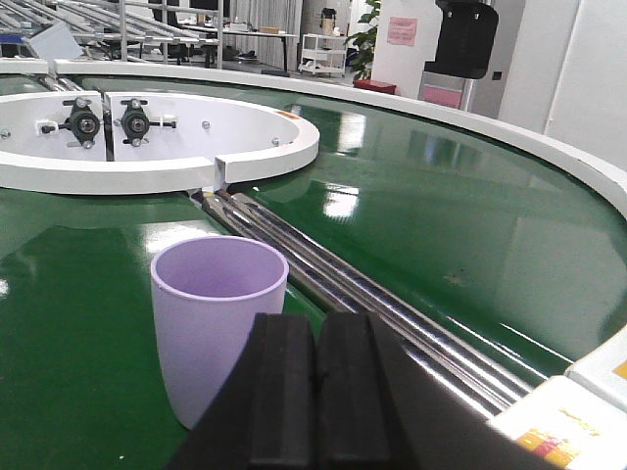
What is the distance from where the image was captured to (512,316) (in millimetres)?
453

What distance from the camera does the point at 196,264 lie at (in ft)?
1.01

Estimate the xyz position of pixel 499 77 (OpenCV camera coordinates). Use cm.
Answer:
(121.0, -91.6, 315.7)

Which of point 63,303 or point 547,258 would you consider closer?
point 63,303

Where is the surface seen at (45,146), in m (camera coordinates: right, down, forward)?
(-0.539, -0.146, 0.984)

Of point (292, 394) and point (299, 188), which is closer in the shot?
point (292, 394)

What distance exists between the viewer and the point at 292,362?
93 millimetres

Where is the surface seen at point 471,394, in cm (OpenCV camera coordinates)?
(11.6, 12.8, 35.4)

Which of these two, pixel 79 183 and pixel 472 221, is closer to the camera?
pixel 79 183

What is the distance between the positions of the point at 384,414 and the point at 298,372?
18 mm

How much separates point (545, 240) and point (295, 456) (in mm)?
634

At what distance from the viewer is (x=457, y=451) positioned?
0.07 metres

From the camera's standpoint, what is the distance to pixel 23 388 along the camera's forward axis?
0.31 metres

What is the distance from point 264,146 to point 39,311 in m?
0.74

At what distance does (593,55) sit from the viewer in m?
2.90

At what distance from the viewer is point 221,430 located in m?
0.08

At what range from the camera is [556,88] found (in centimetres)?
307.9

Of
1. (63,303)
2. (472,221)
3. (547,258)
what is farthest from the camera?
(472,221)

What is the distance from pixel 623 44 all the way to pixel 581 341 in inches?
119.43

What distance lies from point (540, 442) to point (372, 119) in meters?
1.10

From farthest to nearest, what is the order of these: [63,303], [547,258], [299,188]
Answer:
[299,188]
[547,258]
[63,303]

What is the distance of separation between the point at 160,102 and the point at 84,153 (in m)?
0.20

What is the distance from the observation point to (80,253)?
479mm
